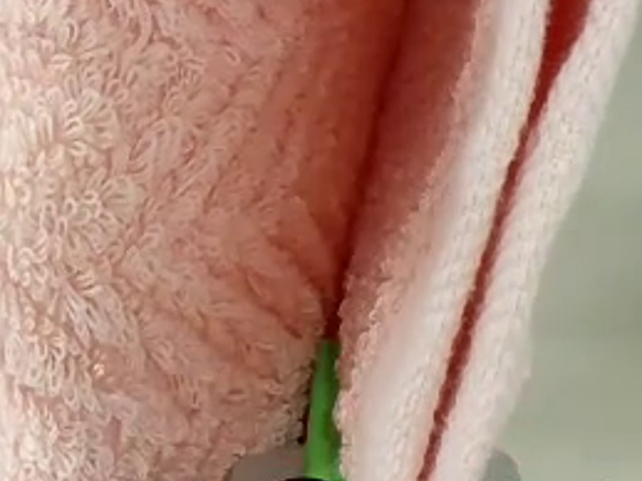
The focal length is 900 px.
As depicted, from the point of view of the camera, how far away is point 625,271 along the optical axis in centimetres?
54.8

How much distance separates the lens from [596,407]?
58.1cm

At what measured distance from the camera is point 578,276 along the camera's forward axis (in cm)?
55.9

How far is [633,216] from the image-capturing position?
537mm

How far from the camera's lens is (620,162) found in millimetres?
530

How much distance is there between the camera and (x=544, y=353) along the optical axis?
1.909 ft
